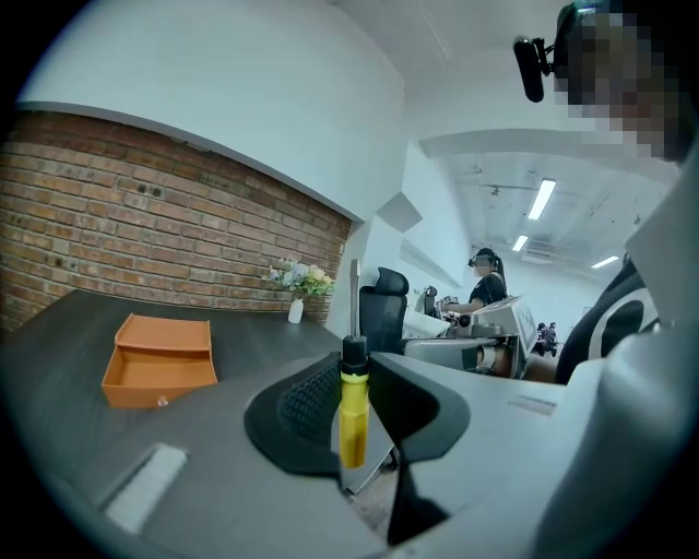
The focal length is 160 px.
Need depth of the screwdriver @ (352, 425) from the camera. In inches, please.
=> 4.0 inches
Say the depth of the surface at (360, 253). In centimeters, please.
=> 101.2 centimeters
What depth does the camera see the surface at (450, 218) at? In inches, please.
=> 88.8 inches
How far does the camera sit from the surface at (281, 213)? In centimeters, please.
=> 76.8 centimeters
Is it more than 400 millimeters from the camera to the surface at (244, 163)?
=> Yes
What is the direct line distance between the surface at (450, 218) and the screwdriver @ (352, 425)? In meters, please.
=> 2.826 meters
